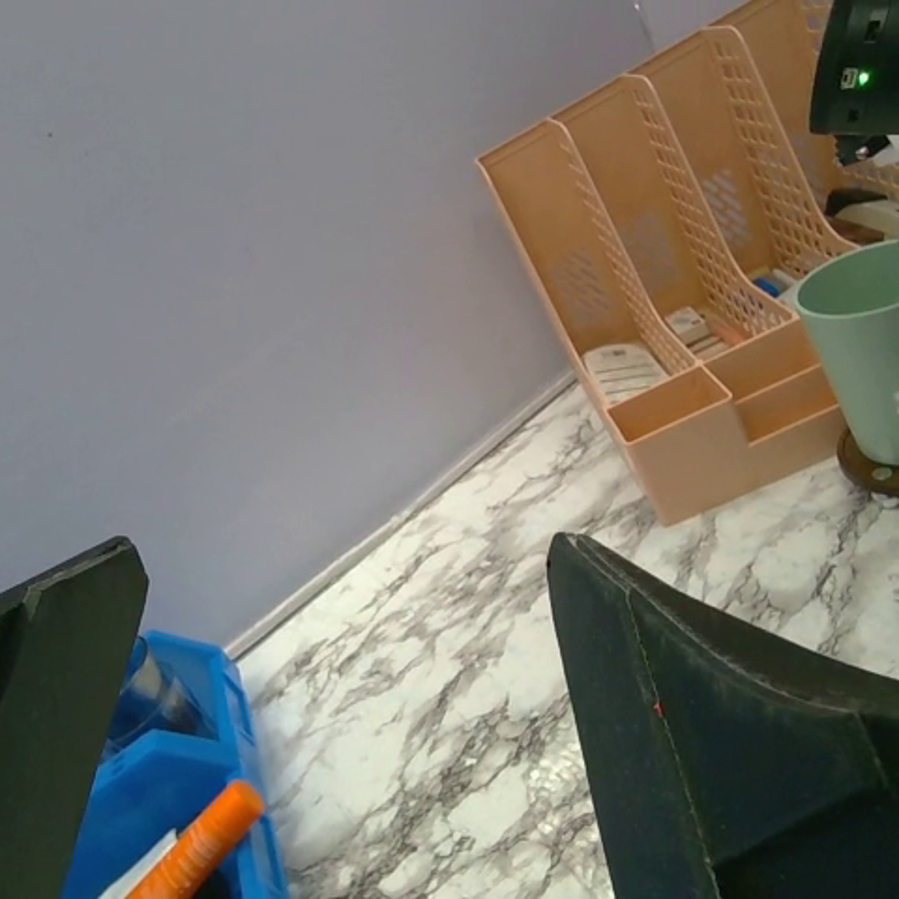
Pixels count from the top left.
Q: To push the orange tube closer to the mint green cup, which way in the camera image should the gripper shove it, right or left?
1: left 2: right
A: 2: right
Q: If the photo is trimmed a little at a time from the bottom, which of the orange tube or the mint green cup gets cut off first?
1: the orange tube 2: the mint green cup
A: 1: the orange tube
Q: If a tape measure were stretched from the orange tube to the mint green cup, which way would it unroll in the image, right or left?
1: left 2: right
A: 2: right
